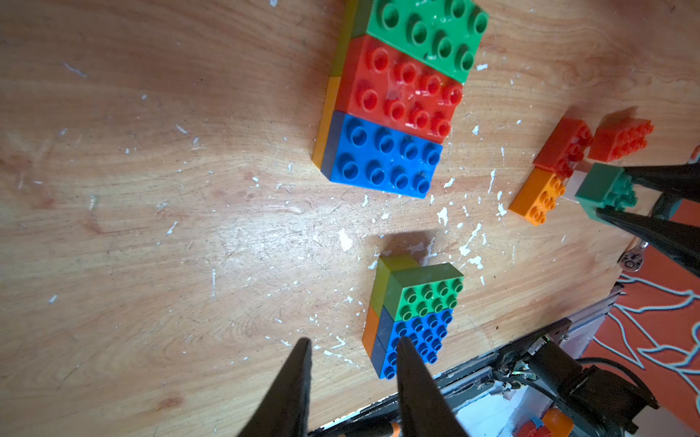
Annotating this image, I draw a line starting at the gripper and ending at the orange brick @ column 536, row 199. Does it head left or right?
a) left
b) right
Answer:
b
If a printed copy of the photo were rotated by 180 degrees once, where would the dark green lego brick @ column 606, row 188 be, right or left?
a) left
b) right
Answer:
a
